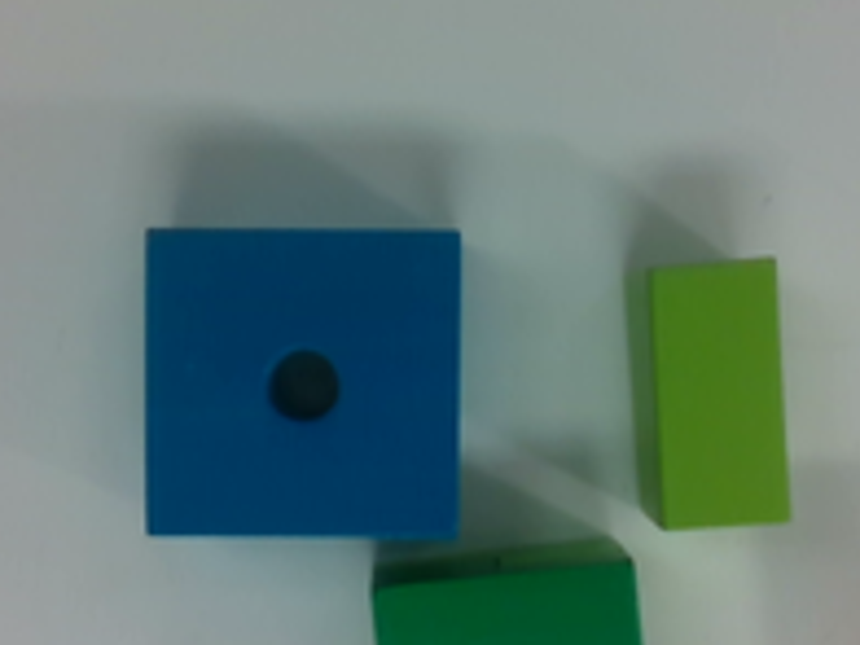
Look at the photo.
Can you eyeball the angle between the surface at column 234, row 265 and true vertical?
88 degrees
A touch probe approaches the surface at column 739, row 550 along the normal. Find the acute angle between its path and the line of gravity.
0 degrees
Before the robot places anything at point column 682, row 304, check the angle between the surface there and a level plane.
1 degree
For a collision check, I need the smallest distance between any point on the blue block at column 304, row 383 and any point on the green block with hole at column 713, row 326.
4 cm
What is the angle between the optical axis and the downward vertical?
2 degrees
